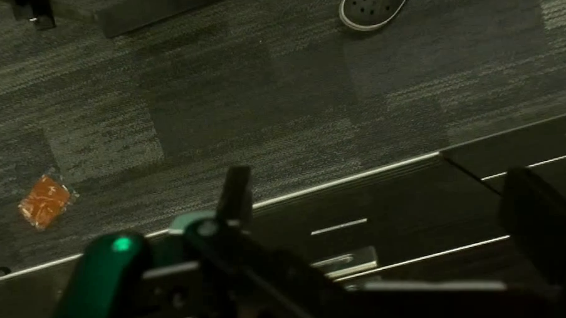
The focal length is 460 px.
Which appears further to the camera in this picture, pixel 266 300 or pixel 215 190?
pixel 215 190

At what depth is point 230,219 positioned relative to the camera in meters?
0.122

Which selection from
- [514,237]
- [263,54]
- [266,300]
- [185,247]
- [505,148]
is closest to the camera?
[266,300]

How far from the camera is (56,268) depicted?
1258 mm

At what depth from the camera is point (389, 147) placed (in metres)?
1.278

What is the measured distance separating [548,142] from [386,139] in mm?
435

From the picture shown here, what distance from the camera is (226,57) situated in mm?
1293

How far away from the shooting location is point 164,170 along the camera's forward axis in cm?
137.8

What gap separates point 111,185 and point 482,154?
1040mm

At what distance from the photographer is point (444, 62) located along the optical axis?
1209 mm

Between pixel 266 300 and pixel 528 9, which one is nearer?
pixel 266 300

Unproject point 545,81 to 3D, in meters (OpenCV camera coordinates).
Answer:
(0.684, -0.202, 1.182)

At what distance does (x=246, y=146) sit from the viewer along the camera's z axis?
133.5 cm

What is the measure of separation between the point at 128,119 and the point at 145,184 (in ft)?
0.647

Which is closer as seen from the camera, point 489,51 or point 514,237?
point 514,237

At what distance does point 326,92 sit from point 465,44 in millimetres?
382

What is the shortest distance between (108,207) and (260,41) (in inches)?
26.92

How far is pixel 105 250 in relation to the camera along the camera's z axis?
0.103m

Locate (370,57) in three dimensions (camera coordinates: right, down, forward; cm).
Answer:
(23.7, -27.3, 123.6)

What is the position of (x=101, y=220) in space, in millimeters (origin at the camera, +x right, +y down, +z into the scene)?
(-555, 190, 1427)

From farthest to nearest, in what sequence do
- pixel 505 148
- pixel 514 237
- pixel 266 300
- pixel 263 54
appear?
1. pixel 263 54
2. pixel 505 148
3. pixel 514 237
4. pixel 266 300

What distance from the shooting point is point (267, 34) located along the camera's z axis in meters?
1.264

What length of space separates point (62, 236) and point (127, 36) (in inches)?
25.66
